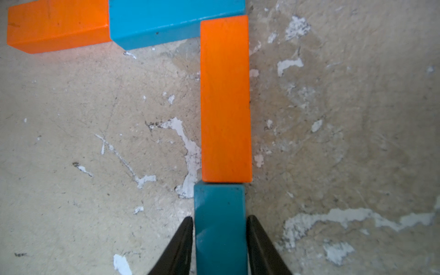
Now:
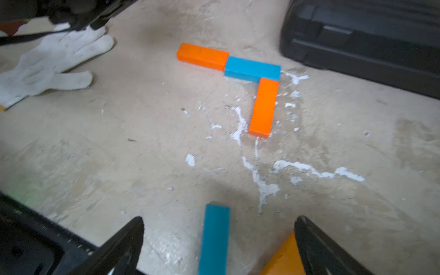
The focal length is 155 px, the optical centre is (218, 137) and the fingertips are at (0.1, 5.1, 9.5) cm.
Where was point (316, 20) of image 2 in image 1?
out of view
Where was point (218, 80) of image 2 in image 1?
[119, 67]
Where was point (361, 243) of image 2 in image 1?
out of view
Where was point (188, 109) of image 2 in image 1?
[85, 160]
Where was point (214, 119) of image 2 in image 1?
[138, 165]
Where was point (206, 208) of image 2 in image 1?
out of view
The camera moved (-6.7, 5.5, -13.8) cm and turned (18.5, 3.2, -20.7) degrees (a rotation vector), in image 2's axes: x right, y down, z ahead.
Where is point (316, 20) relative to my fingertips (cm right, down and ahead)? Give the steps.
In image 1: out of view, so can't triangulate
Depth ≈ 21.0 cm
Right of the camera ≈ 13.4 cm
Down from the camera ≈ -14.8 cm
Offset = (right, down, depth) - fingertips = (13.4, -14.8, 21.0) - (0.1, 5.1, 9.5) = (13.3, -19.9, 11.5) cm
Would the fingertips close on that exact spot? no
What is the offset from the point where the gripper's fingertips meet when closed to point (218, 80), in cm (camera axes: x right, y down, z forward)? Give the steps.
In image 1: (119, 67)
Lens distortion: small
Without the rotation = (119, 67) rotated by (-18.5, -3.2, 20.7) degrees = (139, 91)
Parallax in x = 139 - 218 = -79 px
Pixels from centre = 139 - 218 = -79 px
Depth = (focal length × move right - pixels from centre × move ahead) / parallax = (155 × (-6.7) - (-79) × (-13.8)) / (-79) = (-1038.5 - 1090.2) / (-79) = -2128.7 / (-79) = 26.9 cm
Right of the camera ≈ 0.0 cm
Down from the camera ≈ -9.2 cm
Offset = (right, down, depth) - fingertips = (0.0, -9.2, 26.9) - (0.1, 5.1, 9.5) = (-0.1, -14.3, 17.4) cm
Would the fingertips close on that exact spot? no
